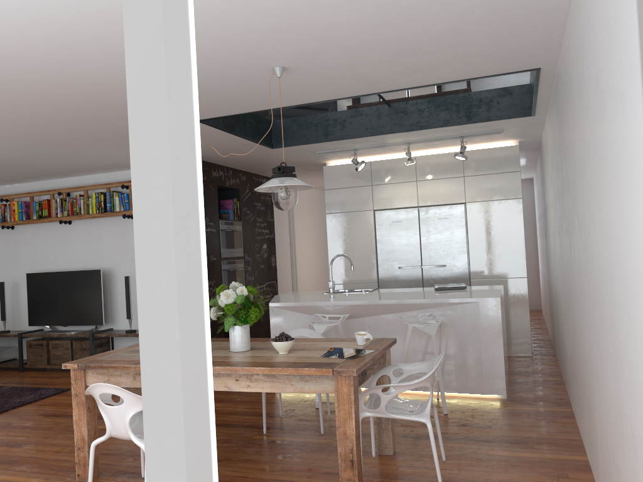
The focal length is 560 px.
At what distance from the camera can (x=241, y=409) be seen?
16.0 ft

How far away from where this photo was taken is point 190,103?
42.4 inches

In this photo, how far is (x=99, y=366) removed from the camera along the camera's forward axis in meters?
3.35

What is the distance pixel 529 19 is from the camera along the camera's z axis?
2.96m

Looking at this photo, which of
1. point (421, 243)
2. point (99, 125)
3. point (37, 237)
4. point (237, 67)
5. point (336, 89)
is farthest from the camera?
point (37, 237)

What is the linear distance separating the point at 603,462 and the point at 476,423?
5.10 ft

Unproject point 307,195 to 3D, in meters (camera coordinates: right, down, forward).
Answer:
(-0.25, -0.81, 9.91)

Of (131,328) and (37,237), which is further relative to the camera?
(37,237)

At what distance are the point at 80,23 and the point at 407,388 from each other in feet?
8.28

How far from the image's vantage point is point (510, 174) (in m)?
6.45

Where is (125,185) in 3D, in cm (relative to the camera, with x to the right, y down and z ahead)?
(-242, -69, 690)

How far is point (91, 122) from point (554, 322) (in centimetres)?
521

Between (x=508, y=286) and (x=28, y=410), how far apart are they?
17.0 ft

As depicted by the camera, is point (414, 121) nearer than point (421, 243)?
Yes

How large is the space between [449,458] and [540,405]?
4.54 feet

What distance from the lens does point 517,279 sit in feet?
21.1

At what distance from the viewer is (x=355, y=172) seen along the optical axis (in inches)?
279

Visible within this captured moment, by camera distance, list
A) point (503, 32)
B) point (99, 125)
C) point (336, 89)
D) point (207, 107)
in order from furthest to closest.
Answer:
point (99, 125) → point (207, 107) → point (336, 89) → point (503, 32)

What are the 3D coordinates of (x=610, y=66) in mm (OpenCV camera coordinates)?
(938, -569, 1811)

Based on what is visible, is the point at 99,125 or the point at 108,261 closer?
the point at 99,125

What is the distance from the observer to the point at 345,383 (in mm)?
2871

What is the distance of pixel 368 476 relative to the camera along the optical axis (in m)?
3.28

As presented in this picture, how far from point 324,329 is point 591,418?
2.33 m
